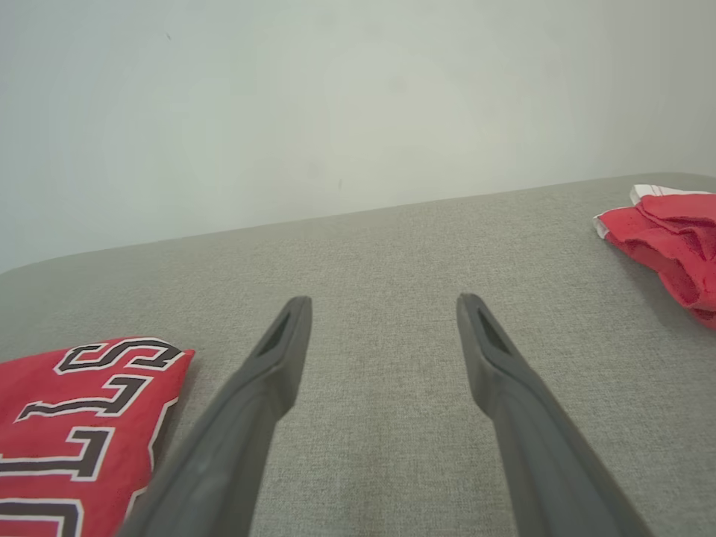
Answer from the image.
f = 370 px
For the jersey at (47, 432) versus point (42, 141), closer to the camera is the jersey at (47, 432).
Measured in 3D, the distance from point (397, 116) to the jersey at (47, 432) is 53.4 cm.
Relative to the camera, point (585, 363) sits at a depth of 18.9 cm.
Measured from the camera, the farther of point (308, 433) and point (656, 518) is point (308, 433).
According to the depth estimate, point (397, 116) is 56.7 cm from the camera.
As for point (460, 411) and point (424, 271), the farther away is point (424, 271).
